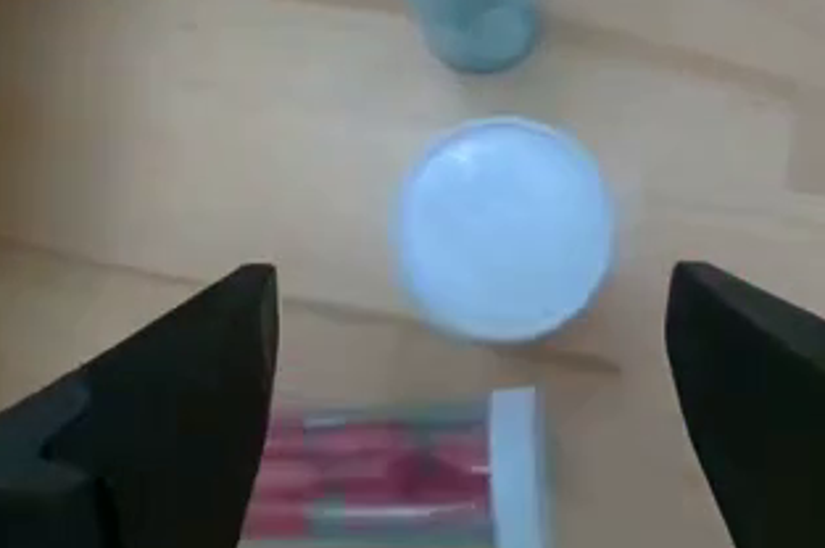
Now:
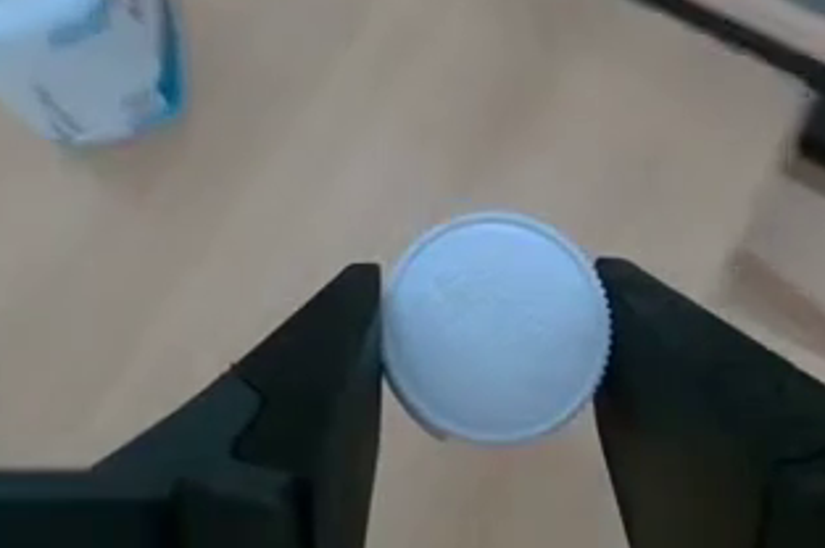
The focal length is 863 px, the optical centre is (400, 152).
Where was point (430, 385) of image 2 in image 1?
moved
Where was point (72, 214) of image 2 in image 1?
out of view
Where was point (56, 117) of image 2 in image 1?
out of view
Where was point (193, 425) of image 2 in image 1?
on the gripper
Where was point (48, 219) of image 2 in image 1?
out of view
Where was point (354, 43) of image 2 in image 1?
out of view
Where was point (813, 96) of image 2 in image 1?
out of view
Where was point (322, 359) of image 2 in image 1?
on the gripper
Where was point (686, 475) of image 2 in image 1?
on the gripper
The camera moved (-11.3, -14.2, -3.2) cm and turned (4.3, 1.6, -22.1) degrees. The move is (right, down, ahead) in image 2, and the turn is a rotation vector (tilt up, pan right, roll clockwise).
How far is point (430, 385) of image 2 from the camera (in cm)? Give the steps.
In image 1: it moved, so can't triangulate
Depth ≈ 9.6 cm
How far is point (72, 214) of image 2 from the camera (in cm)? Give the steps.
In image 1: out of view, so can't triangulate
Depth ≈ 21.0 cm
